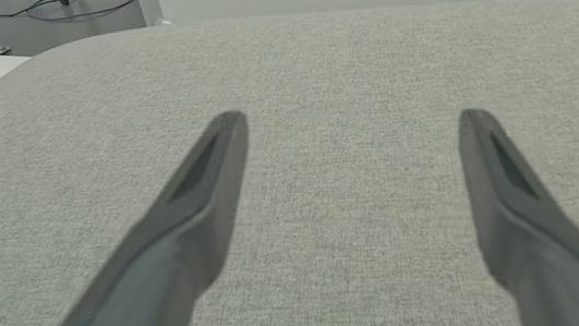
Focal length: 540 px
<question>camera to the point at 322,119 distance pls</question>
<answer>Somewhere near 31.9 centimeters.</answer>
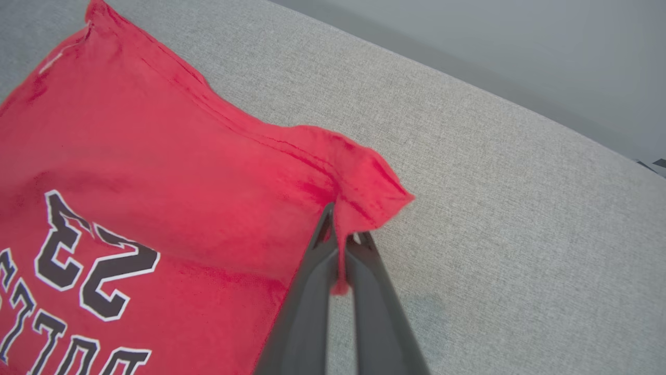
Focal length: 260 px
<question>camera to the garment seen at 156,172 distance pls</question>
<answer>Somewhere near 18.8 centimeters.</answer>
